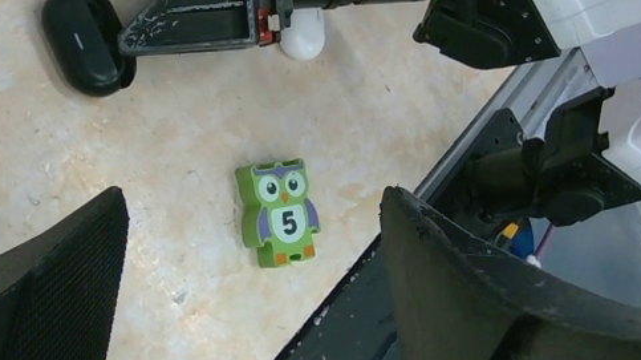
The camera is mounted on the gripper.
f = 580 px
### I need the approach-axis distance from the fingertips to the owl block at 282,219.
12.3 centimetres.

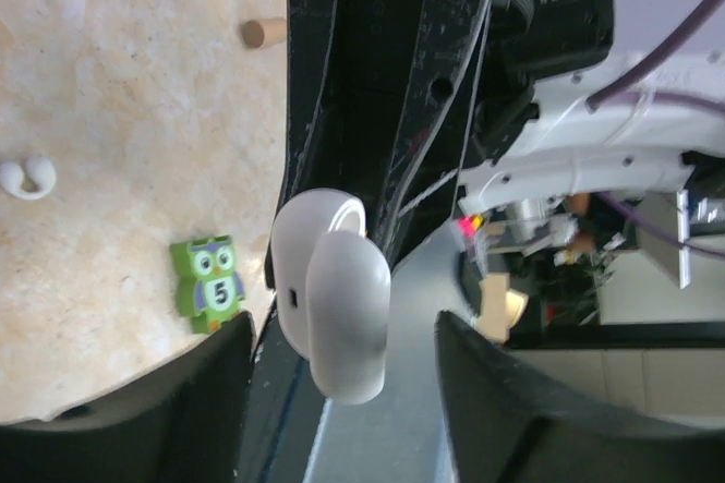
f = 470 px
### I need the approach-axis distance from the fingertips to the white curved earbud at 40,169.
12.3 centimetres.

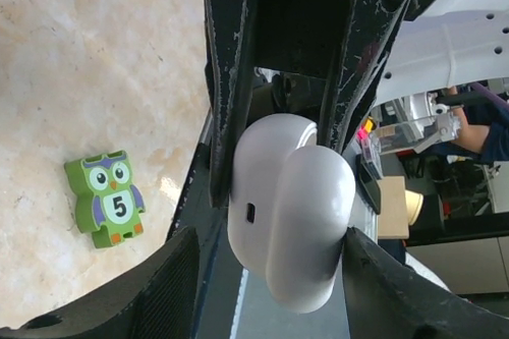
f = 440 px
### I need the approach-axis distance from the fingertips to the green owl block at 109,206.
12.0 centimetres.

